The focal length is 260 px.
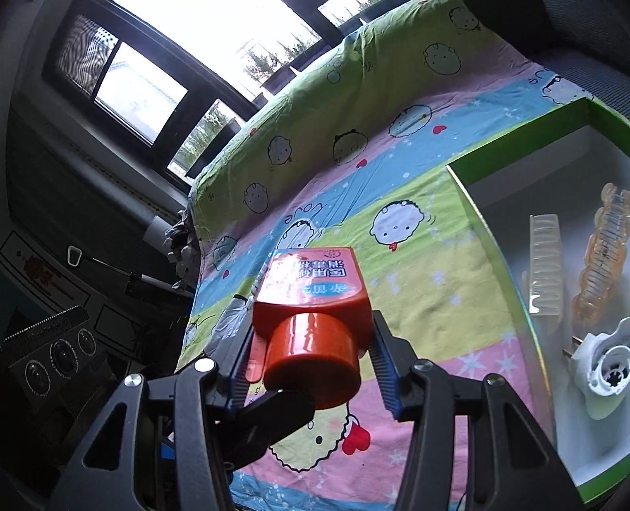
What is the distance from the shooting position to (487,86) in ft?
0.987

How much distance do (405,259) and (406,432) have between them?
182 millimetres

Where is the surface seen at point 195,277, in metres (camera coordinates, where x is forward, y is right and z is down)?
(0.864, -0.443, 0.083)

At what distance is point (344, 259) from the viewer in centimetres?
12.6

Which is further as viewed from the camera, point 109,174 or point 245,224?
point 109,174

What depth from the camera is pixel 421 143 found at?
1.168 feet

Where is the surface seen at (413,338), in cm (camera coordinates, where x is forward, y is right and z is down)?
(21.5, 9.2, 7.8)

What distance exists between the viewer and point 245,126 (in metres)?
0.683

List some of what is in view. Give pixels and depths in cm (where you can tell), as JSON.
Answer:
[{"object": "amber hair clip", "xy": [605, 255]}, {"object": "orange-capped bottle", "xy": [315, 313], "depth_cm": 9.1}, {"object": "green box", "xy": [501, 247]}, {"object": "clear ribbed hair clip", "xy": [545, 264]}]

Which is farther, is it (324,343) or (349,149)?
(349,149)

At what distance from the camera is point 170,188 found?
1.362 metres

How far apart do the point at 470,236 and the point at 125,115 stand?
1.903m

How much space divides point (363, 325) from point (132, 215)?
159.9 cm

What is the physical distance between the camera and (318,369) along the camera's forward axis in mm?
76

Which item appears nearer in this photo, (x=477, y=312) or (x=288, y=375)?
(x=288, y=375)

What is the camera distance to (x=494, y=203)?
212 mm

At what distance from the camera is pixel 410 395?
6.7 cm

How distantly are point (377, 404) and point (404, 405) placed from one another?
16.6cm
